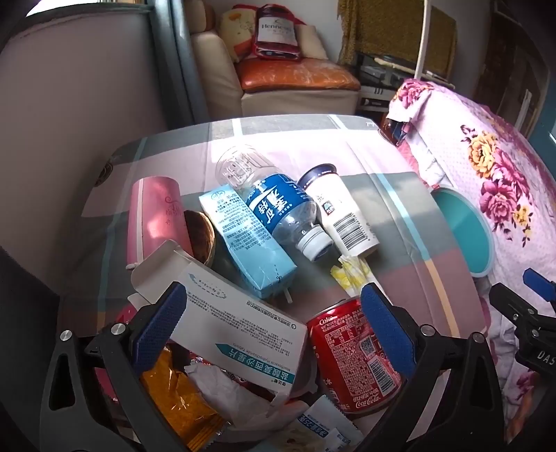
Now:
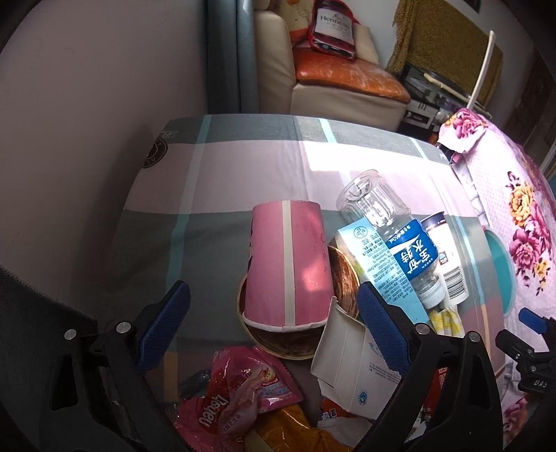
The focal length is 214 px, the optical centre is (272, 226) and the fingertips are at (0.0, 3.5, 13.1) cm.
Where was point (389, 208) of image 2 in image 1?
[246, 170]
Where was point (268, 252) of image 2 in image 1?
[132, 215]
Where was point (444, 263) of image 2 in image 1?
[331, 213]
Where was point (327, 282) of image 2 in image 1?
[169, 231]
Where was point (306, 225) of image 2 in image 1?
[152, 191]
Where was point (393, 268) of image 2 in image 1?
[247, 219]
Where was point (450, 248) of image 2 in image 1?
[337, 197]
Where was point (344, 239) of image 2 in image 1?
[202, 202]
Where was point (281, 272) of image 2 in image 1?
[135, 227]
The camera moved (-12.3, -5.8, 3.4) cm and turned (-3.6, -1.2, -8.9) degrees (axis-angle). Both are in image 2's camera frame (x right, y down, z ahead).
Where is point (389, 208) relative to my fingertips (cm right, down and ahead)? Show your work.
In image 1: (246, 170)
Lens distortion: too large to triangulate
Depth by eye: about 18.4 cm
Right of the camera: about 11.3 cm
Down from the camera: about -1.7 cm
Offset = (right, down, depth) - fingertips = (11.3, -1.7, 18.4) - (0.0, 3.5, 13.1) = (11.3, -5.2, 5.3) cm
Is that point where the fingertips would close? no
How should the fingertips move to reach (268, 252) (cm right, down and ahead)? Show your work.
In image 1: (132, 215)
Lens distortion: too large to triangulate
Depth by eye: about 13.8 cm
Right of the camera = (x - centre x) * depth / focal length = (268 - 272) * 13.8 / 214 = -0.3 cm
Down from the camera = (y - centre y) * depth / focal length = (252 - 226) * 13.8 / 214 = 1.7 cm
Offset = (right, down, depth) - fingertips = (-0.3, 1.7, 13.8) - (0.0, 3.5, 13.1) = (-0.3, -1.8, 0.7) cm
Is that point where the fingertips would close? maybe
